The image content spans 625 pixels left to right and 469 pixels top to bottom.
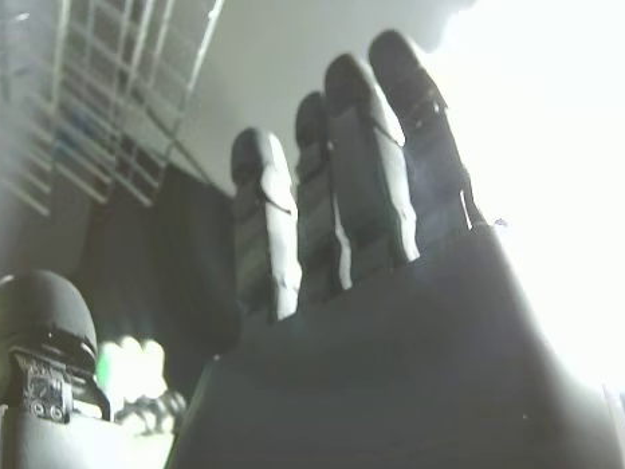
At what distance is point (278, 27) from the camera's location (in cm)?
38.7

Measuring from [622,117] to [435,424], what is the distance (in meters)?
0.399

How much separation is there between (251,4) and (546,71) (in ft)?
0.846

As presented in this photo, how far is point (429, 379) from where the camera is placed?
6.4 centimetres

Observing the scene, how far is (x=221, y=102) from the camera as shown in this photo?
46.4 centimetres

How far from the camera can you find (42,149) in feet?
1.450

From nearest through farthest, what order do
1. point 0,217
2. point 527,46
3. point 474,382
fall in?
point 474,382
point 527,46
point 0,217

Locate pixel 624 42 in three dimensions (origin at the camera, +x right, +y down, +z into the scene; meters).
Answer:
(0.233, -0.144, 0.317)

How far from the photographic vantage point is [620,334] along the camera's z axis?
535 mm

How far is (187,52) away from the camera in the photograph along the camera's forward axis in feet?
1.404

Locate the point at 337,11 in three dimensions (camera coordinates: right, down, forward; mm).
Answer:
(21, -189, 361)

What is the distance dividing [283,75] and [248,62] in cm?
3.7

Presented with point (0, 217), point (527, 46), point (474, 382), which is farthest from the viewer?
point (0, 217)

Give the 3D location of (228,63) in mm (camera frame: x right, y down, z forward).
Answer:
(-84, -171, 429)

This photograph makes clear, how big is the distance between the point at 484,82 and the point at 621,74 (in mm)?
101

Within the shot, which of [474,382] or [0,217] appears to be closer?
[474,382]

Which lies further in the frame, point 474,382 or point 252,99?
point 252,99

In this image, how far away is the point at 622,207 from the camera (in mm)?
412

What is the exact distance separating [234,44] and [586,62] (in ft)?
1.002

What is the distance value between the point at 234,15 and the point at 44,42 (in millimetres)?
159

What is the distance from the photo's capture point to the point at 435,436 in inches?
2.38

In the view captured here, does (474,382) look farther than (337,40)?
No

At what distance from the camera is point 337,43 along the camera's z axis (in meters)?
0.377
